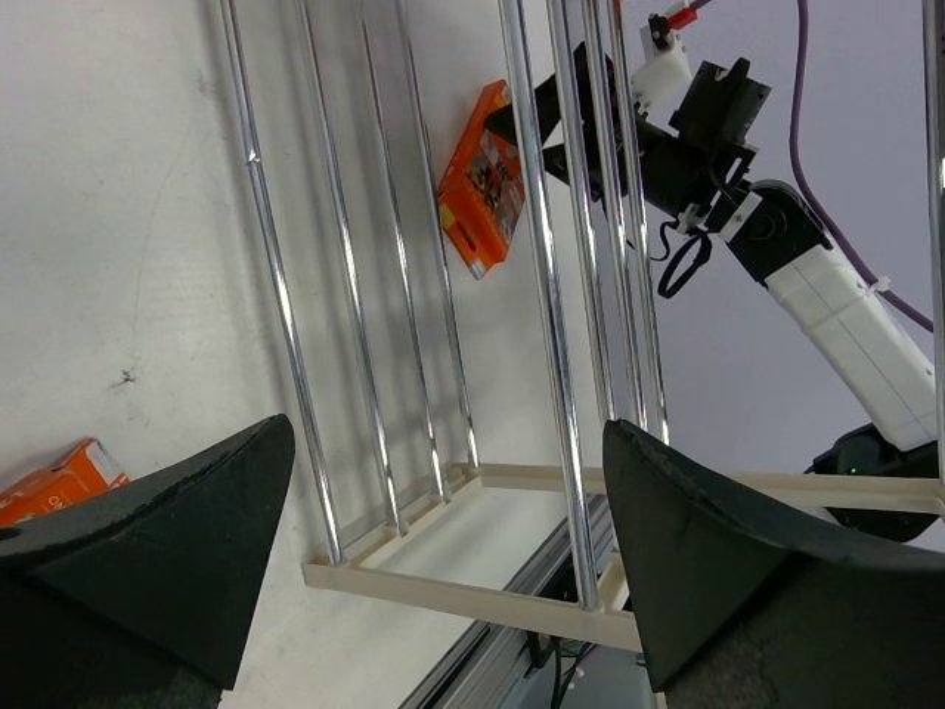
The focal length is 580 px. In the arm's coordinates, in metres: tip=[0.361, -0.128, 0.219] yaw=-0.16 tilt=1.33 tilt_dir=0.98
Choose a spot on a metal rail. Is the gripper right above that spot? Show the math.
Metal rail: at (231, 28)
Going straight down, the gripper lands at: (67, 443)
Gap right in the picture ≈ 0.038 m
Gap up in the picture ≈ 0.229 m
Picture right, in the arm's axes = (cos(yaw), sin(yaw)) = (cos(-0.16), sin(-0.16)) = (0.987, -0.159)
Picture up, in the arm's axes = (-sin(yaw), cos(yaw)) = (0.159, 0.987)
Move = gap right × picture right + gap up × picture up = 0.038 × (0.987, -0.159) + 0.229 × (0.159, 0.987) = (0.074, 0.220) m
New position = tip + move = (0.361, -0.128) + (0.074, 0.220) = (0.435, 0.092) m
Length of the move = √(0.074² + 0.220²) = 0.232 m
Lined up (within 0.02 m)? 0.232 ≥ 0.02, so no
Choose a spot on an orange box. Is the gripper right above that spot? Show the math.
Orange box: at (480, 188)
Going straight down, the gripper lands at: (67, 443)
Gap right in the picture ≈ 0.301 m
Gap up in the picture ≈ 0.251 m
Picture right, in the arm's axes = (cos(yaw), sin(yaw)) = (cos(-0.16), sin(-0.16)) = (0.987, -0.159)
Picture up, in the arm's axes = (-sin(yaw), cos(yaw)) = (0.159, 0.987)
Move = gap right × picture right + gap up × picture up = 0.301 × (0.987, -0.159) + 0.251 × (0.159, 0.987) = (0.337, 0.200) m
New position = tip + move = (0.361, -0.128) + (0.337, 0.200) = (0.698, 0.072) m
Length of the move = √(0.337² + 0.200²) = 0.392 m
Lined up (within 0.02 m)? 0.392 ≥ 0.02, so no
